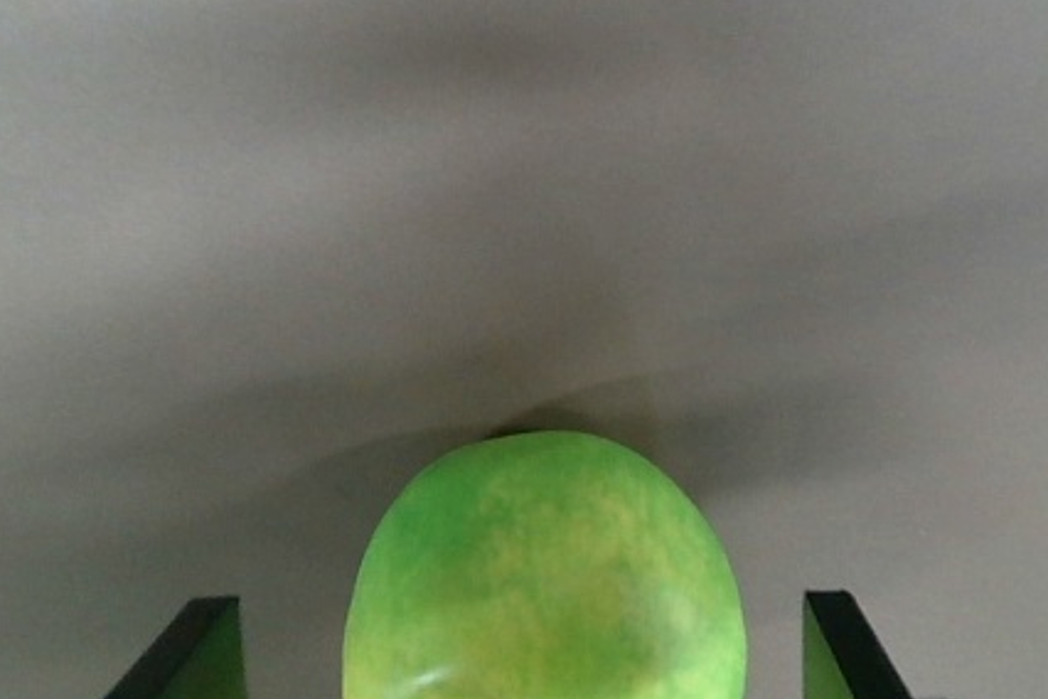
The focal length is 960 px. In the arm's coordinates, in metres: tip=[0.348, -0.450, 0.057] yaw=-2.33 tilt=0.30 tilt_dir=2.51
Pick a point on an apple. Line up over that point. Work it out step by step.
Apple: pixel (542, 633)
Spot straight below the gripper: (524, 560)
Gap right in the image ≈ 0.003 m
Gap up in the image ≈ -0.008 m
Image right, in the arm's axes = (cos(yaw), sin(yaw)) = (cos(-2.33), sin(-2.33)) = (-0.688, -0.725)
Image up, in the arm's axes = (-sin(yaw), cos(yaw)) = (0.725, -0.688)
Move = gap right · image right + gap up · image up = 0.003 · (-0.688, -0.725) + (-0.008) · (0.725, -0.688) = (-0.008, 0.003) m
Target = tip + move = (0.348, -0.450) + (-0.008, 0.003) = (0.340, -0.447) m
Distance to move = √((-0.008)² + 0.003²) = 0.009 m
Lined up to begin with (within 0.02 m)? 0.009 < 0.02, so yes
